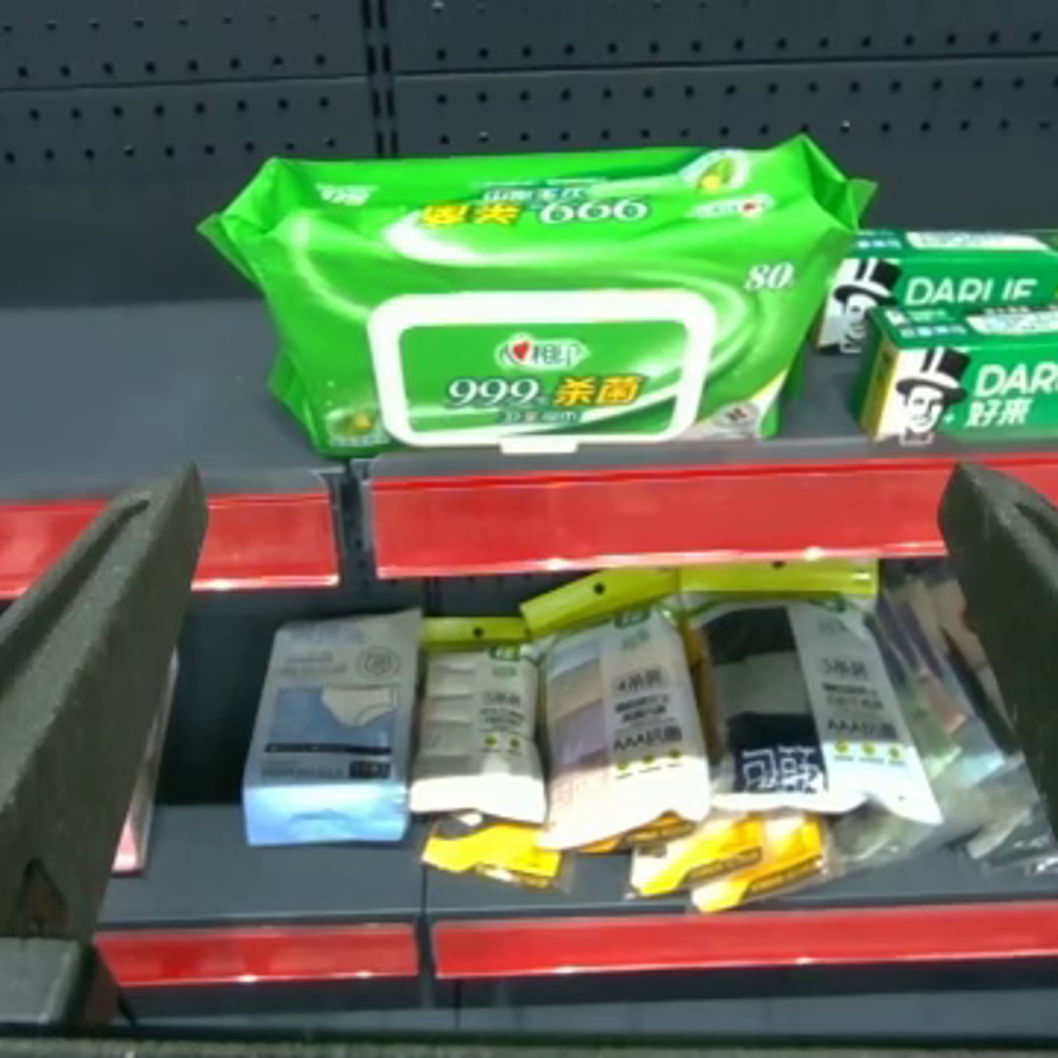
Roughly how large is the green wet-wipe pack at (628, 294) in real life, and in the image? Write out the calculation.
Physical span ≈ 18.5 cm
Opposite edges: (272, 310), (830, 285)
Apparent span = √((830 − 272)² + (310 − 285)²) = 559 px
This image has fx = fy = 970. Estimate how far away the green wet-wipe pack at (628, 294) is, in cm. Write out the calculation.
Depth = focal length × physical span ÷ apparent span = 970 × 18.5 ÷ 559 = 32.1 cm
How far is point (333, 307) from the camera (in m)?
0.31
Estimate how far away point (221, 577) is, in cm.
38.4
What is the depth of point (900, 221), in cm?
53.7
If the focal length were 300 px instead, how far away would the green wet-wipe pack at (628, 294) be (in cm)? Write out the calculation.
Depth = focal length × physical span ÷ apparent span = 300 × 18.5 ÷ 559 = 9.9 cm
